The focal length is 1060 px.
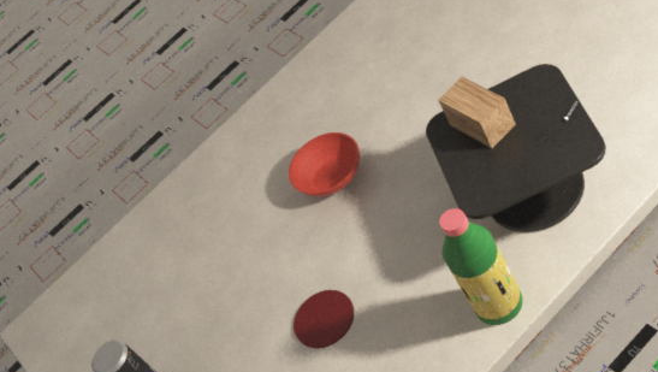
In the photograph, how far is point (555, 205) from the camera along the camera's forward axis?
1.382m

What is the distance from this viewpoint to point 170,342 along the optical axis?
1.521 metres

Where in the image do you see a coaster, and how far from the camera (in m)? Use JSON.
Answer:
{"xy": [324, 319], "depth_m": 1.428}

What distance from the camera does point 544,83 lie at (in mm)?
1367

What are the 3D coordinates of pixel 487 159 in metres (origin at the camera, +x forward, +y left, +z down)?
(1.329, -0.200, -0.033)

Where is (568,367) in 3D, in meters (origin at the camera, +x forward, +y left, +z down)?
(2.164, -0.491, 0.373)

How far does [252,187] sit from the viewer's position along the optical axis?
5.402ft

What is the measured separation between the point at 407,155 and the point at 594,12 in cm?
35.6

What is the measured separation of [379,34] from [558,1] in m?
0.299

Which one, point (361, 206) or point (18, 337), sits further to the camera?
point (18, 337)

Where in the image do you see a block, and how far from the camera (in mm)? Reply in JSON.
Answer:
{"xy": [476, 112], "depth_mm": 1313}

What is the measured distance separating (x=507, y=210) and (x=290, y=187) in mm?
361

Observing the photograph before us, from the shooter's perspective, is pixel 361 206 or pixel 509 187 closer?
pixel 509 187

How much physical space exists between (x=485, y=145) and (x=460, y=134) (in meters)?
0.043

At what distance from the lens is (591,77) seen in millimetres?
1500

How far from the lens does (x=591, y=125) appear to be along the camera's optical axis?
4.245 feet

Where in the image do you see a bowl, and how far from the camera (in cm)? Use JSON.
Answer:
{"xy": [325, 164], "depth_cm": 160.6}

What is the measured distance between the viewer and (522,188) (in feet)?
4.195

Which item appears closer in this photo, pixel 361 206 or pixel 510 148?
pixel 510 148

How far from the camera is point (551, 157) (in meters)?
1.290
